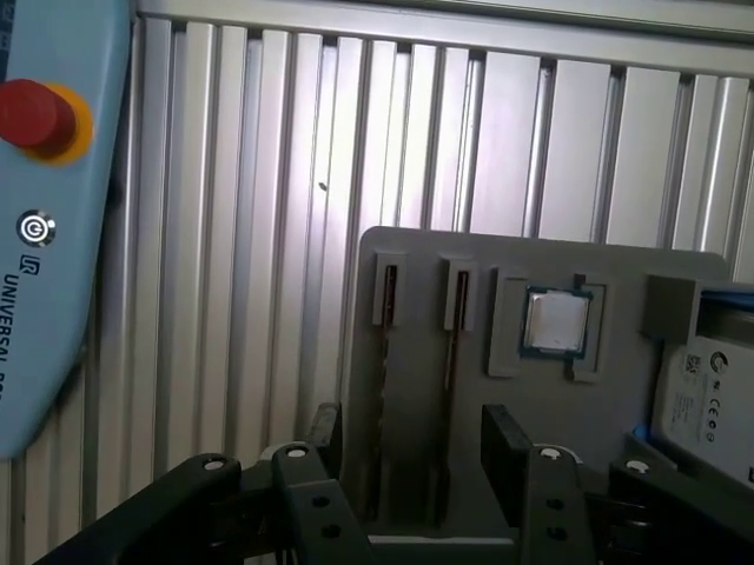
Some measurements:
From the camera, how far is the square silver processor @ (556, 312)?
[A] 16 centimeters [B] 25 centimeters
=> B
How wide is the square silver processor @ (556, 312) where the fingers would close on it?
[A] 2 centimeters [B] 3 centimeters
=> B
